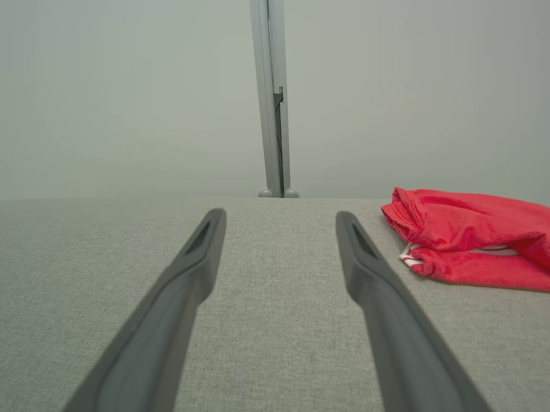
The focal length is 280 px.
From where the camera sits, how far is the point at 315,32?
1.861ft

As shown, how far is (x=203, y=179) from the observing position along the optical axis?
30.81 inches

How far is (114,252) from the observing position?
1.099ft

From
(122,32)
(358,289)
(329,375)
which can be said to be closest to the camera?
(358,289)

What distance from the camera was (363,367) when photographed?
7.76 inches

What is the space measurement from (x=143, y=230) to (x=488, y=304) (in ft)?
1.29

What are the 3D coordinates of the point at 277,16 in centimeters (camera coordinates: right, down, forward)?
(0.5, -39.0, 56.6)

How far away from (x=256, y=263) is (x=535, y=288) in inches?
10.49

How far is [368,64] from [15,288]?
0.67m

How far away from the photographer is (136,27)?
0.62 meters

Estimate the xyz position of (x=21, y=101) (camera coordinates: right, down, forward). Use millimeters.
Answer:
(-698, -288, 758)

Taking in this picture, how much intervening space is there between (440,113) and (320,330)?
1.910 feet

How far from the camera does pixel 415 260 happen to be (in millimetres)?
282

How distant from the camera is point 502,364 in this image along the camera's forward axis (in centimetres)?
19.0

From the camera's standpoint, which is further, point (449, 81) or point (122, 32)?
point (122, 32)

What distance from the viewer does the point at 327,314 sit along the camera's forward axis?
9.31 inches

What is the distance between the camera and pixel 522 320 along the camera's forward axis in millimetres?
219

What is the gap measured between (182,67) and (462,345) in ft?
2.33

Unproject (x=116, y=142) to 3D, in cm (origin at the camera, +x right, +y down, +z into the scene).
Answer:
(-43.4, -17.4, 77.1)

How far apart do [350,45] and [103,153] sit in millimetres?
702

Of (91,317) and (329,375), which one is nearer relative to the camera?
(329,375)

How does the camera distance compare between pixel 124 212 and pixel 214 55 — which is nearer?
pixel 124 212

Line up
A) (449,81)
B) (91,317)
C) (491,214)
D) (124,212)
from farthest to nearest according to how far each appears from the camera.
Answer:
(449,81) > (124,212) > (491,214) > (91,317)
